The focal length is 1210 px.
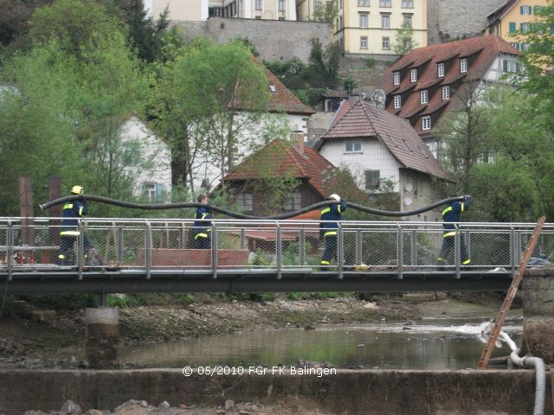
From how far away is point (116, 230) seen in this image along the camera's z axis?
23.5m

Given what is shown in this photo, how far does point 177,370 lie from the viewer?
21.3 m

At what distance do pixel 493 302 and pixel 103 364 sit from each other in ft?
90.0

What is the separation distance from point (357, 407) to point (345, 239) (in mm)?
4607

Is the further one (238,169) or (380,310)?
(238,169)

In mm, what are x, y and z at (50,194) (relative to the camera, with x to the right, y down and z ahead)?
(-5546, -329, 29531)

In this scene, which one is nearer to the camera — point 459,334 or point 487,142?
point 459,334

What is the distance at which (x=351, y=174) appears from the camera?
193 feet

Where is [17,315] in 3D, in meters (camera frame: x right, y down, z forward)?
(-6.55, 2.72, 30.45)

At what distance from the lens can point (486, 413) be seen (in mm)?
20781

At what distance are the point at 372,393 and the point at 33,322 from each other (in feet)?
41.1

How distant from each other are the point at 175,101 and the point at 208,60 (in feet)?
8.85

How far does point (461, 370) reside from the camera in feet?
69.5

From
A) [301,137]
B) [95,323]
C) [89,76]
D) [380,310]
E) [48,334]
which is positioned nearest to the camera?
[95,323]

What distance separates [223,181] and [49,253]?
3080 centimetres

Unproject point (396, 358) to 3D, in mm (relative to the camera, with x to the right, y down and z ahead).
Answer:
(2797, 3550, 28328)

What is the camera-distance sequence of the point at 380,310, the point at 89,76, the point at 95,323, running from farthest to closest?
the point at 89,76 → the point at 380,310 → the point at 95,323

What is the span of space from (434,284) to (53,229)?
7918mm

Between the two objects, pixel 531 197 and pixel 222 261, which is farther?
pixel 531 197

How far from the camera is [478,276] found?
25.2m

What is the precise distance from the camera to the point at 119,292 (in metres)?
23.9

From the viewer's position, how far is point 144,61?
247 ft

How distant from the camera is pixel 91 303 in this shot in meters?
33.1
